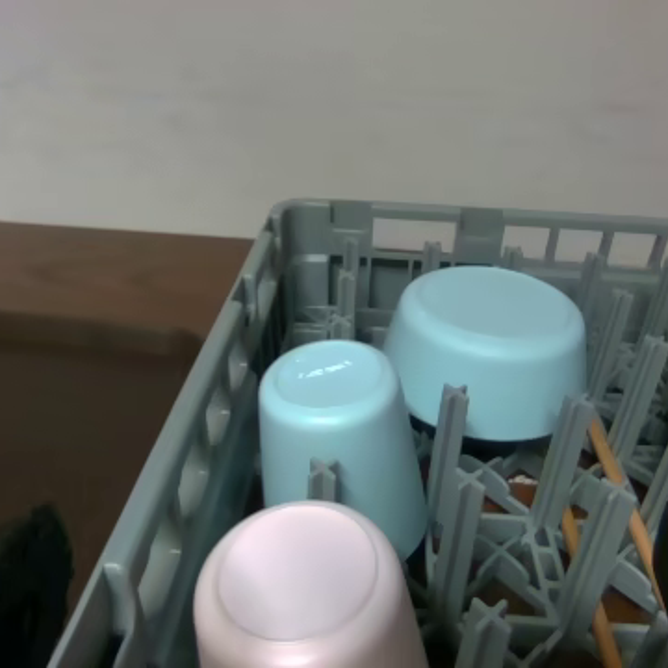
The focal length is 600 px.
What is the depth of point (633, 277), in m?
0.420
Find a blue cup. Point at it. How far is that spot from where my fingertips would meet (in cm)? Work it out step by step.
Where the fingertips would meet: at (347, 552), depth ≈ 9.5 cm
Blue cup: at (331, 398), depth ≈ 22.8 cm
Ahead = object depth − fingertip depth = 22.8 − 9.5 = 13.3 cm
Right of the fingertips ≈ -0.6 cm
Down from the fingertips ≈ -1.0 cm
Total distance = √(ahead² + right² + down²) = √(13.3² + (-0.6)² + (-1.0)²) = 13.4 cm
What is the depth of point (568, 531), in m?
0.283
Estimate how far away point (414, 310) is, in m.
0.311
